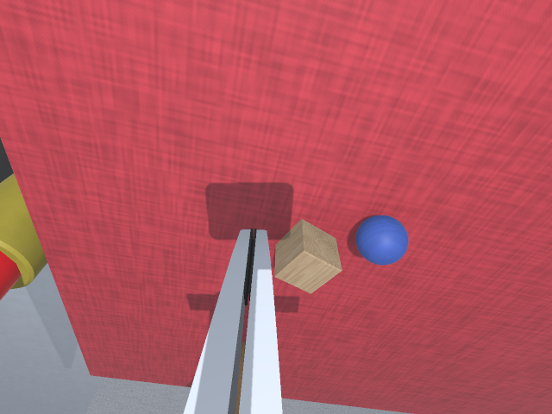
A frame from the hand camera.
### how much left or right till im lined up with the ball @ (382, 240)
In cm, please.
My estimate is 9.5 cm to the right.

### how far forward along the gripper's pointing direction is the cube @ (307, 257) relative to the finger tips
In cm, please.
About 5.4 cm, forward only.

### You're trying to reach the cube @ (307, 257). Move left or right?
Right, that's it.

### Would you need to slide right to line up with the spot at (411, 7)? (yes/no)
Yes.

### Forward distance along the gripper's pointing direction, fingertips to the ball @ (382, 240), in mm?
That'd be 58 mm.

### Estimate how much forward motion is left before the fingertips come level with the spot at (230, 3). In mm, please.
100 mm or so.

